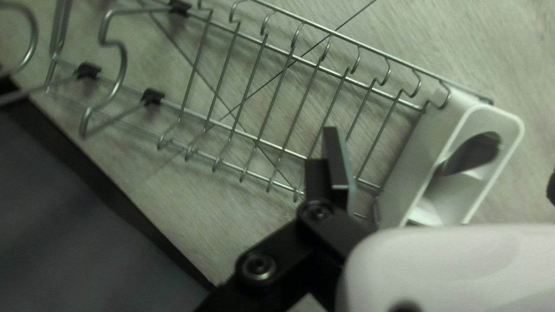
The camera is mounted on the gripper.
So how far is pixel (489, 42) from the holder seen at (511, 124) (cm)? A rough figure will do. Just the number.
11
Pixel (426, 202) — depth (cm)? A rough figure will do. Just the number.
30
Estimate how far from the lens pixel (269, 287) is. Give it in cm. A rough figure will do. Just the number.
9
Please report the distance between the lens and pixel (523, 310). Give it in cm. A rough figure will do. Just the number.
6
